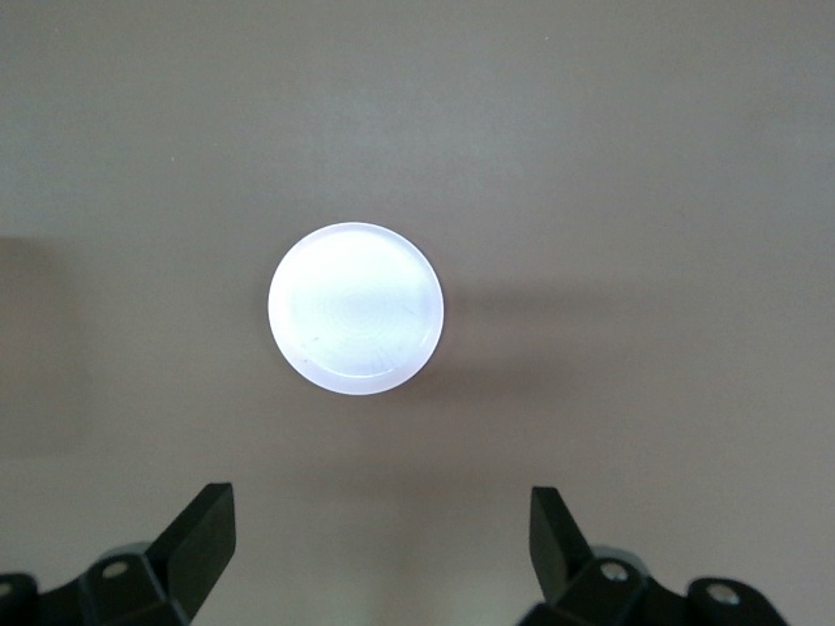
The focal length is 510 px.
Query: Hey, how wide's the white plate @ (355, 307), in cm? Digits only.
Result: 18.7
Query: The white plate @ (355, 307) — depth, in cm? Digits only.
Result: 54.7
